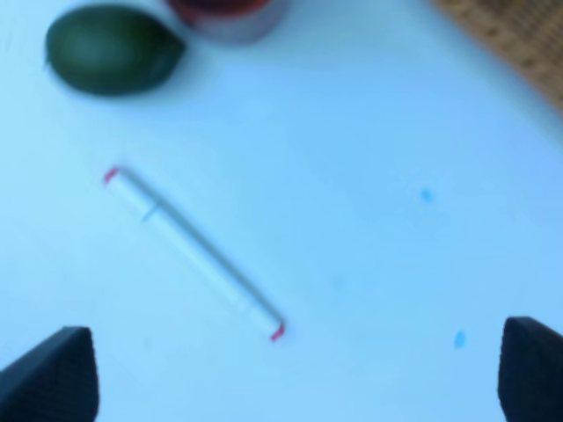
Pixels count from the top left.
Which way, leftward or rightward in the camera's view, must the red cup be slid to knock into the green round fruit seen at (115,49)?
leftward

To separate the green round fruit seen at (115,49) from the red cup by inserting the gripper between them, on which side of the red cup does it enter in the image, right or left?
left

